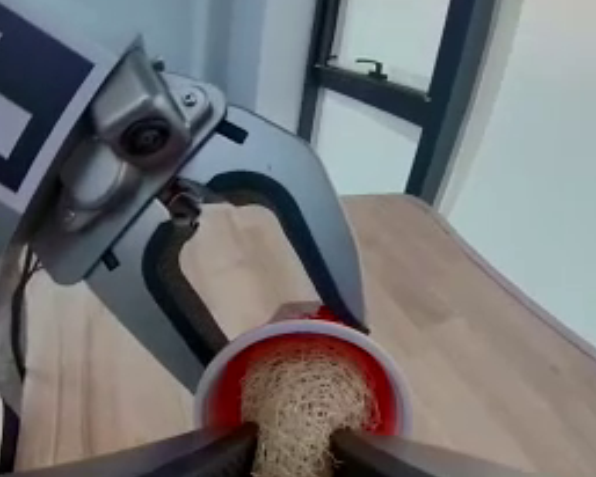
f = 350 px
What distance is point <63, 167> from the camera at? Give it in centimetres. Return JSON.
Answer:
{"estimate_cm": 11.6}
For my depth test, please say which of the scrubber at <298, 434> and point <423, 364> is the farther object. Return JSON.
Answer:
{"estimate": "point <423, 364>"}
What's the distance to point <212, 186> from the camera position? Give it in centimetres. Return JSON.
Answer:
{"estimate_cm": 13.9}
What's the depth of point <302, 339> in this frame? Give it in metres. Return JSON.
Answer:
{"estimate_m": 0.119}
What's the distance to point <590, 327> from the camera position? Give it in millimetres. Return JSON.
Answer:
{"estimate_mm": 698}
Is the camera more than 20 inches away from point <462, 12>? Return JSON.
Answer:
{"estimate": true}
